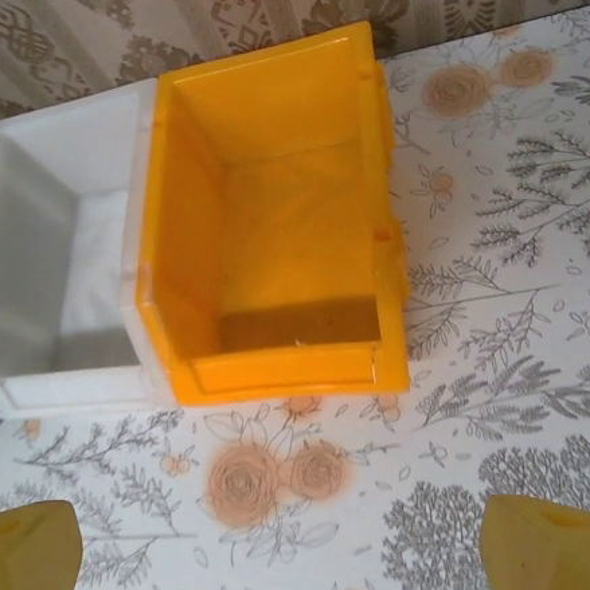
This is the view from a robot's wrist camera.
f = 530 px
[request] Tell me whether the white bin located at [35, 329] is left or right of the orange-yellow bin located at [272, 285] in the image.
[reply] Left.
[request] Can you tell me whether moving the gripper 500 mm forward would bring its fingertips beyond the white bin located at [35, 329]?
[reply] Yep.
